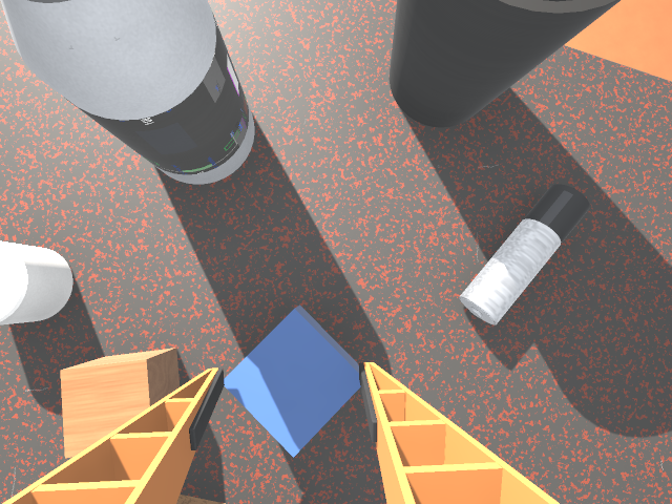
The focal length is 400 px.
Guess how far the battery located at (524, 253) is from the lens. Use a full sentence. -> From the lens, the battery located at (524, 253) is about 16 cm away.
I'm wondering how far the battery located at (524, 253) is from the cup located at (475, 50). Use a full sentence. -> distance from the cup located at (475, 50) to the battery located at (524, 253) is roughly 8 cm
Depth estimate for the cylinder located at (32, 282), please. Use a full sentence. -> The camera sees the cylinder located at (32, 282) at a depth of 15 cm.
